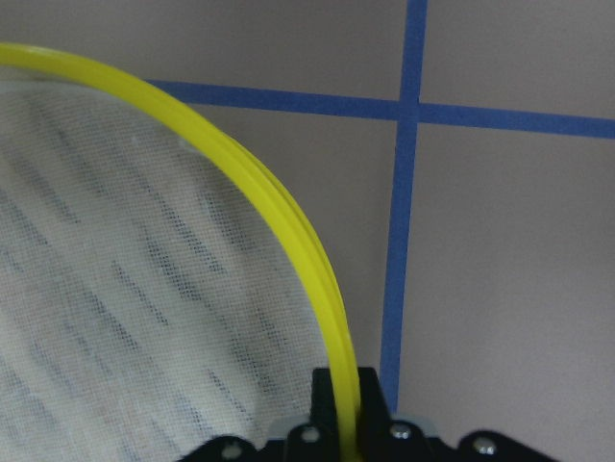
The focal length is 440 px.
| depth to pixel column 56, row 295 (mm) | 187 |
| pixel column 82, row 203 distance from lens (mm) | 182 |
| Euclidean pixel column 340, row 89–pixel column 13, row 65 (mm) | 135 |
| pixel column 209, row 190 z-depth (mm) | 174 |
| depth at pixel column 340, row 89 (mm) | 219 |
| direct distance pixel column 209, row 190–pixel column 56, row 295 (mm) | 82 |
